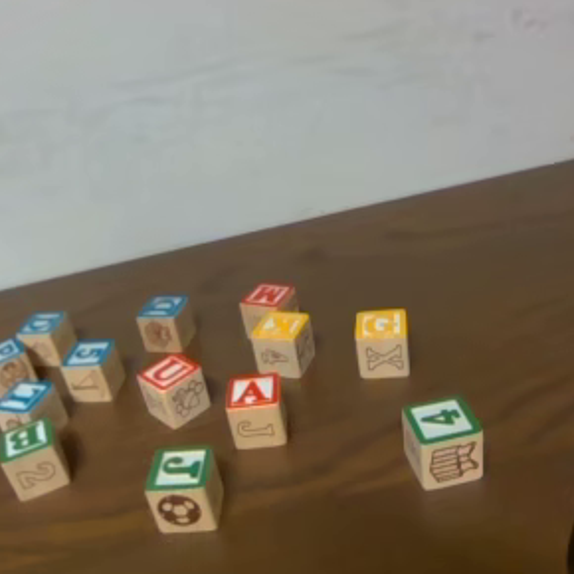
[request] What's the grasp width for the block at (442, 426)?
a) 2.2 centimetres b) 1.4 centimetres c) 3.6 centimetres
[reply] c
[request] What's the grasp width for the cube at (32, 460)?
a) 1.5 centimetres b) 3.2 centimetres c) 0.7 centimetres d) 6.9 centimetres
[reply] b
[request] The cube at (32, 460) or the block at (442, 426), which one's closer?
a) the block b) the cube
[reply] a
